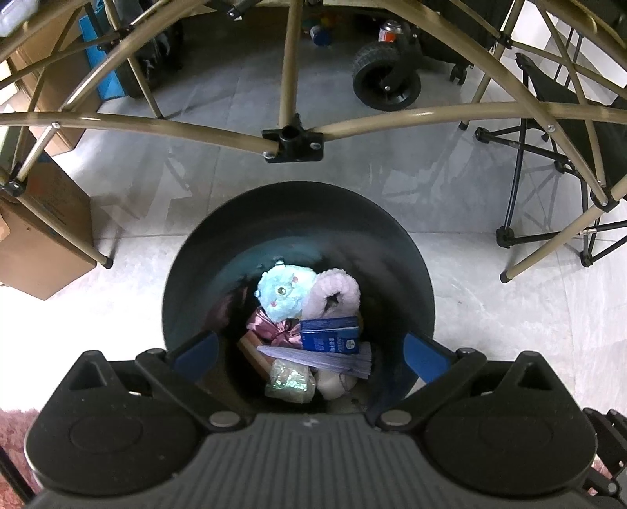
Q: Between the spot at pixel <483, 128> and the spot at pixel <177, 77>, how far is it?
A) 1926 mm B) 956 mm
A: B
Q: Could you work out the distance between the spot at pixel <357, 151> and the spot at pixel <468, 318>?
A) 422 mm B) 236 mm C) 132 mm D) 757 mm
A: A
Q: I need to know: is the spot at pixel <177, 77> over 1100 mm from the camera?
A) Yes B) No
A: B
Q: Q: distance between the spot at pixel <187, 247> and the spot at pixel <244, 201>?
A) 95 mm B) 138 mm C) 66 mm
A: C
